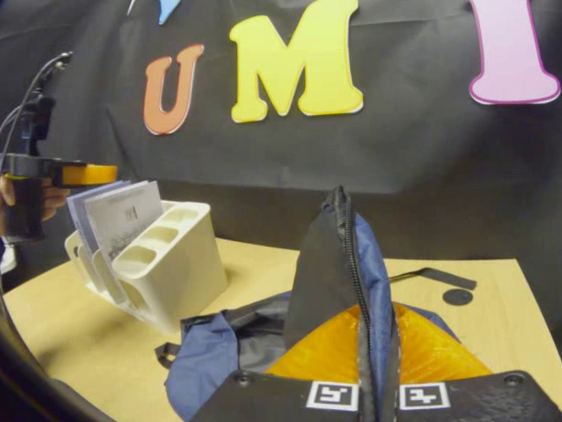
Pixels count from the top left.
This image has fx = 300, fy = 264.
Along the camera's viewing axis, the spot at (271,123) is 68.2cm out.
In this image, the depth of the bookshelf @ (161,260) is roughly 44.1cm.
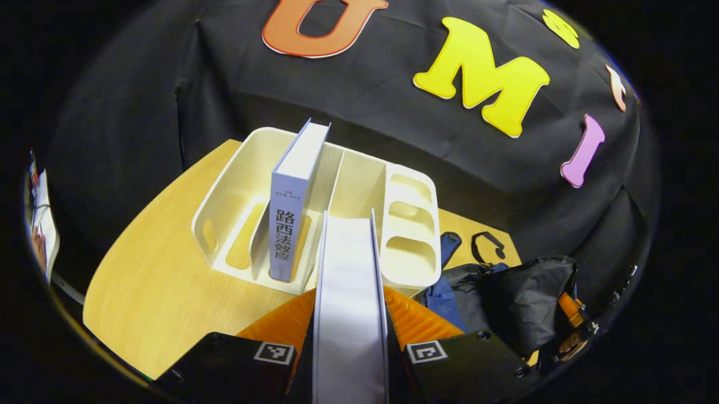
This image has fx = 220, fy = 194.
Along the camera's viewing axis, the white book @ (349,306) is 10.7cm out.
In this image, the depth of the schoolbag @ (506,293) is roughly 33.2cm.
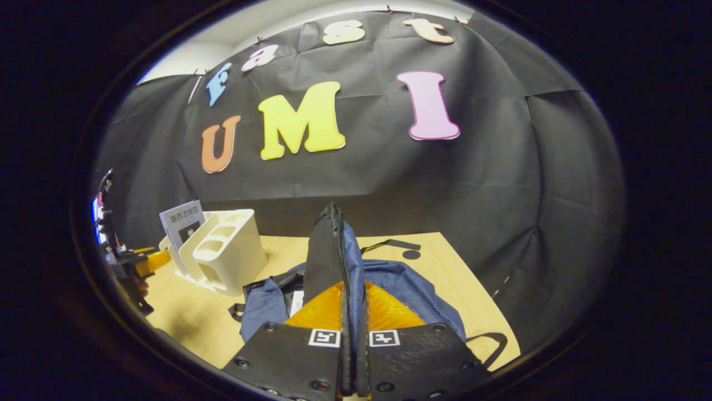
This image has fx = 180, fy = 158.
Along the camera's viewing axis, the bag straps @ (389,242) are 62.1cm out.
In this image, the depth of the spot at (256,220) is roughly 74.2cm.
